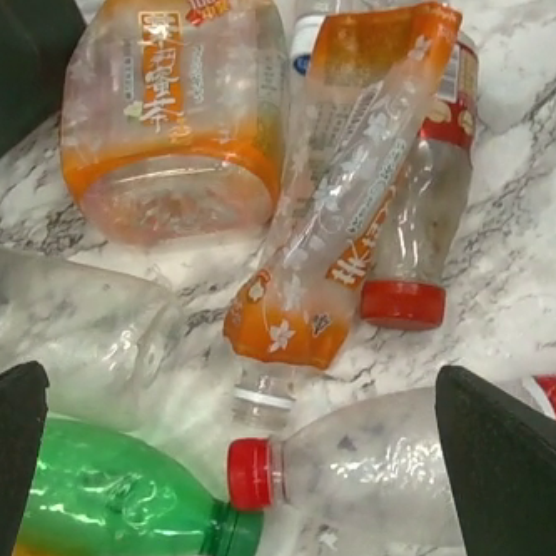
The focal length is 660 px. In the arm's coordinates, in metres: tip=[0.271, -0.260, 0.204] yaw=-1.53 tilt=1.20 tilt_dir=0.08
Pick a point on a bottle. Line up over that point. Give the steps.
Bottle: at (172, 122)
Going straight down, the gripper lands at: (291, 446)
Error right in the picture ≈ -0.056 m
Error up in the picture ≈ 0.159 m
Picture right, in the arm's axes = (cos(yaw), sin(yaw)) = (cos(-1.53), sin(-1.53)) = (0.041, -0.999)
Picture up, in the arm's axes = (-sin(yaw), cos(yaw)) = (0.999, 0.041)
Move = error right × picture right + error up × picture up = -0.056 × (0.041, -0.999) + 0.159 × (0.999, 0.041) = (0.157, 0.062) m
New position = tip + move = (0.271, -0.260) + (0.157, 0.062) = (0.428, -0.198) m
Distance to move = √(0.157² + 0.062²) = 0.169 m
Already lined up (within 0.02 m)? 0.169 ≥ 0.02, so no
